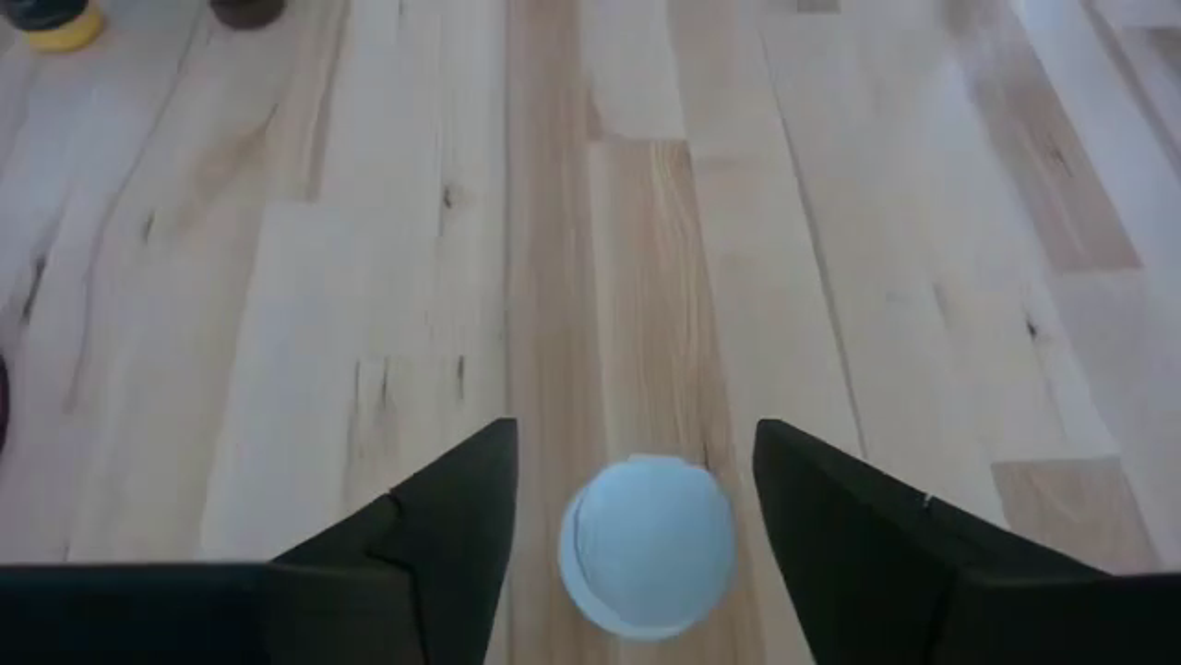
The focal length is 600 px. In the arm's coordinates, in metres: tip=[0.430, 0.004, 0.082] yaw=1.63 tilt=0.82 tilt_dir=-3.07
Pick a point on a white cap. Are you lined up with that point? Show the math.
White cap: at (646, 544)
Where the gripper would land if lowered vertically: (631, 528)
Offset right in the image ≈ -0.002 m
Offset up in the image ≈ -0.019 m
Image right, in the arm's axes = (cos(yaw), sin(yaw)) = (cos(1.63), sin(1.63)) = (-0.059, 0.998)
Image up, in the arm's axes = (-sin(yaw), cos(yaw)) = (-0.998, -0.059)
Move = offset right × image right + offset up × image up = -0.002 × (-0.059, 0.998) + (-0.019) × (-0.998, -0.059) = (0.019, -0.001) m
New position = tip + move = (0.430, 0.004) + (0.019, -0.001) = (0.449, 0.003) m
Length of the move = √(0.019² + (-0.001)²) = 0.019 m
Lined up (within 0.02 m)? 0.019 < 0.02, so yes
